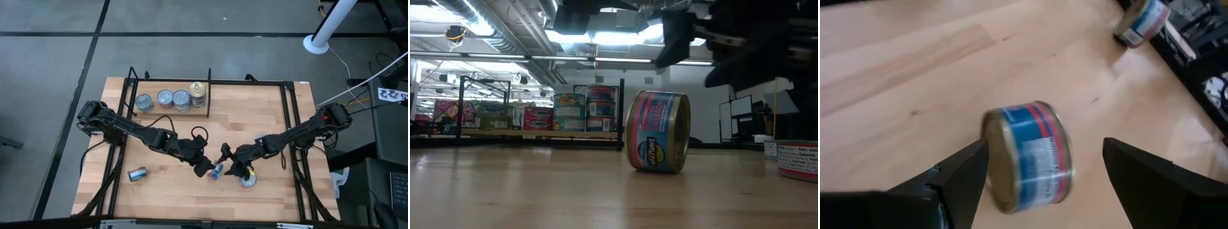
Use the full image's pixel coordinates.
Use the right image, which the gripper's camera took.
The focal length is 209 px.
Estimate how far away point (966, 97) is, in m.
0.211
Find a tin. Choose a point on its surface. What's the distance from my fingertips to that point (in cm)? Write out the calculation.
Where the fingertips would meet: pixel (1043, 149), depth: about 10.9 cm
Tin: pixel (1027, 156), depth: about 13.0 cm
Ahead = object depth - fingertip depth = 13.0 - 10.9 = 2.1 cm
Right of the fingertips: about -0.8 cm
Down from the fingertips: about 0.8 cm
Straight-line distance = sqrt(ahead^2 + right^2 + down^2) = sqrt(2.1^2 + (-0.8)^2 + 0.8^2) = 2.4 cm
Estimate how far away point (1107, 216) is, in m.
0.237
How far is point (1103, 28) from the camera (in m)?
0.403
